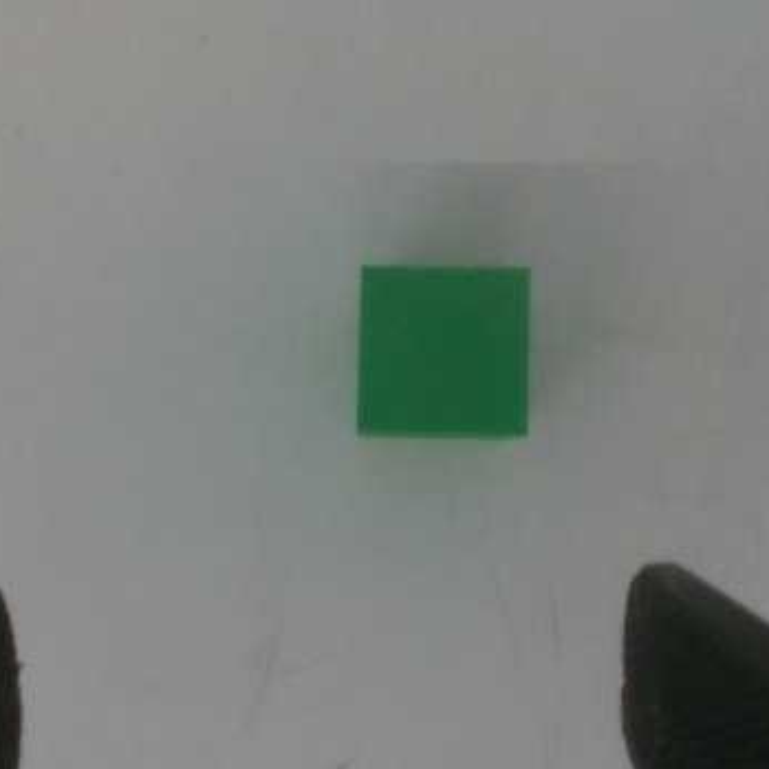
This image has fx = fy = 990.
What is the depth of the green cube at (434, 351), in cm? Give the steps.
True span ≈ 4.9 cm
Opposite edges: (358, 350), (529, 354)
Span in the image = √((529 - 358)² + (354 - 350)²) = 171 px
Depth = focal length × true span / span in the image = 990 × 4.9 / 171 = 28.4 cm
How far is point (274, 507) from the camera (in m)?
0.333
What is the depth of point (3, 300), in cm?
34.5
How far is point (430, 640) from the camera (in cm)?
32.4
